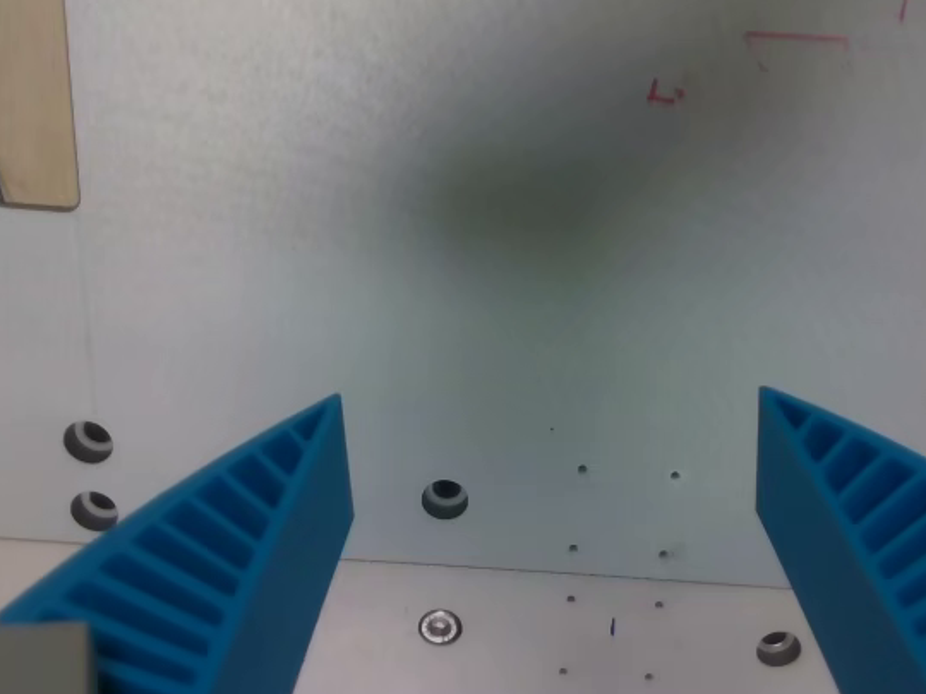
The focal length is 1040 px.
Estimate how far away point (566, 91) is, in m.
0.346
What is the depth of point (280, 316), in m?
0.378
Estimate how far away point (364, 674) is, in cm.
44.7
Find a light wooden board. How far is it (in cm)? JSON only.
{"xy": [31, 65], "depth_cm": 33.9}
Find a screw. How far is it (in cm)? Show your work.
Location: (441, 626)
Opposite edges: (419, 627), (462, 627)
Apparent span = 462 - 419 = 43 px
Physical span ≈ 1.8 cm
Depth = focal length × physical span / apparent span = 1040 × 1.8 / 43 = 43.5 cm
